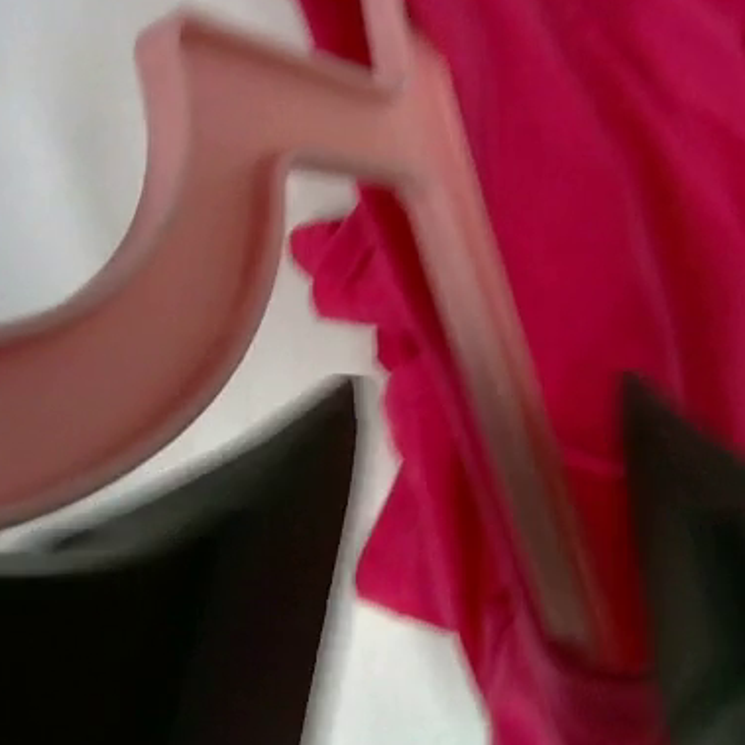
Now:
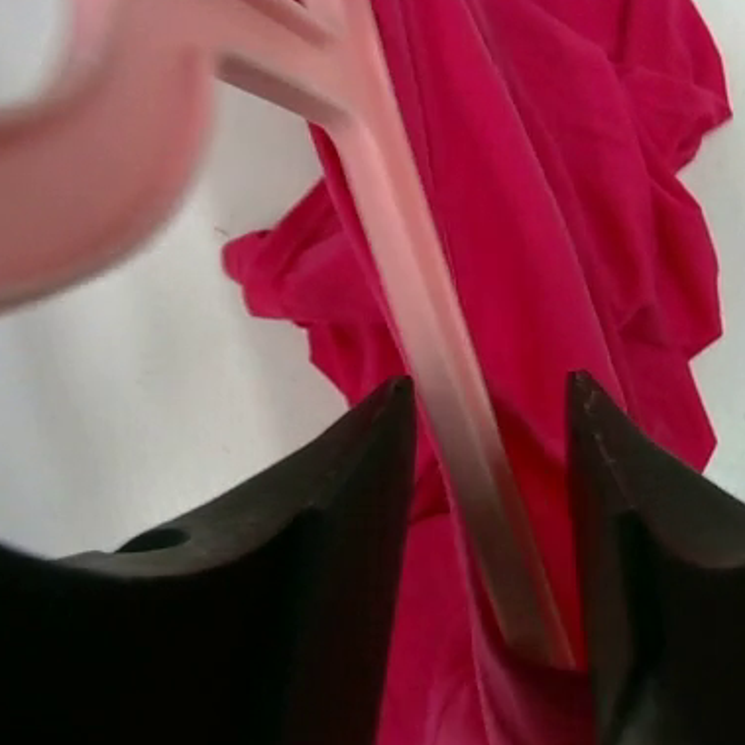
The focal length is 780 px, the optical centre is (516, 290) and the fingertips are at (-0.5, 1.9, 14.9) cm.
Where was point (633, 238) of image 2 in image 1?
out of view
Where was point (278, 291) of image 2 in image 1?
[347, 298]
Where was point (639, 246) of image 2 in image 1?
out of view
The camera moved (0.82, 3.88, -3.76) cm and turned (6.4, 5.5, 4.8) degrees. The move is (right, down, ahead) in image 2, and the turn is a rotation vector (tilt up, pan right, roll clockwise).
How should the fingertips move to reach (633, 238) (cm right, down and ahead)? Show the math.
In image 1: out of view, so can't triangulate
Depth: about 32.2 cm
Right of the camera = (x - centre x) * depth / focal length = (633 - 516) * 32.2 / 780 = 4.8 cm
Down from the camera = (y - centre y) * depth / focal length = (238 - 290) * 32.2 / 780 = -2.1 cm
Offset = (right, down, depth) - fingertips = (4.8, -2.1, 32.2) - (-0.5, 1.9, 14.9) = (5.3, -4.0, 17.3) cm
Between the fingers? no
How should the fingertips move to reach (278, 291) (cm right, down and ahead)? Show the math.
In image 1: (347, 298)
Lens distortion: small
With the camera's turn undone = (347, 298) rotated by (-6.4, -5.5, -4.8) degrees = (270, 405)
Shift in y = 405 - 291 = 114 px
Pixels from centre = 405 - 290 = 115 px
Depth = (focal length * move down - pixels from centre * move ahead) / shift = (780 * 3.88 - 115 * (-3.76)) / 114 = (3026.4 - (-432.4)) / 114 = 3458.8 / 114 = 30.3 cm
Right of the camera = (x - centre x) * depth / focal length = (278 - 516) * 30.3 / 780 = -9.2 cm
Down from the camera = (y - centre y) * depth / focal length = (291 - 290) * 30.3 / 780 = 0.0 cm
Offset = (right, down, depth) - fingertips = (-9.2, 0.0, 30.3) - (-0.5, 1.9, 14.9) = (-8.7, -1.9, 15.4) cm
Between the fingers? no
